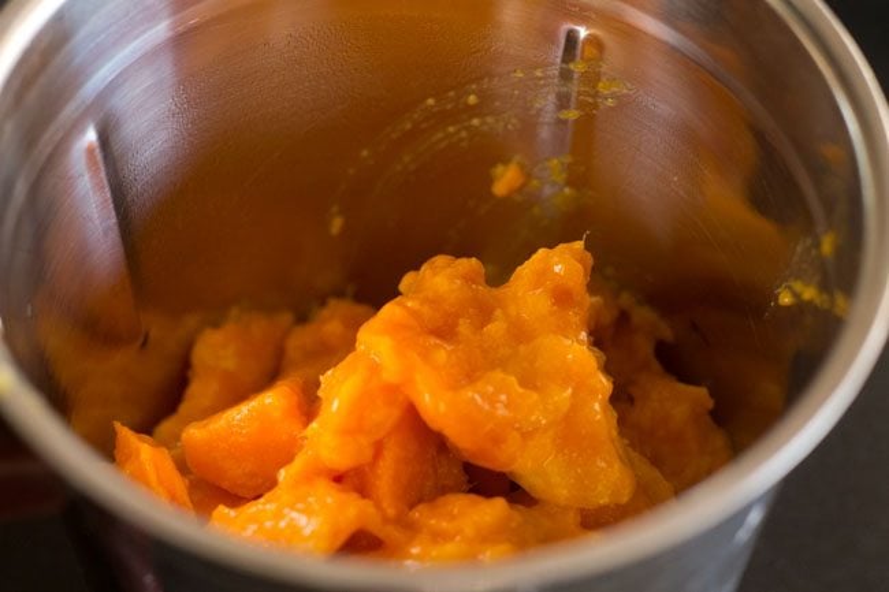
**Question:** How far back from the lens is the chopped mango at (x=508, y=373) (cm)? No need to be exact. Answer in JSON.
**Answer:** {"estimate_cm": 25}

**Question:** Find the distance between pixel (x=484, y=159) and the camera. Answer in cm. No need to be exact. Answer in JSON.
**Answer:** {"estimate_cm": 30}

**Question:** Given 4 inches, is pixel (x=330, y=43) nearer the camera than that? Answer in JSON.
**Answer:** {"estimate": false}

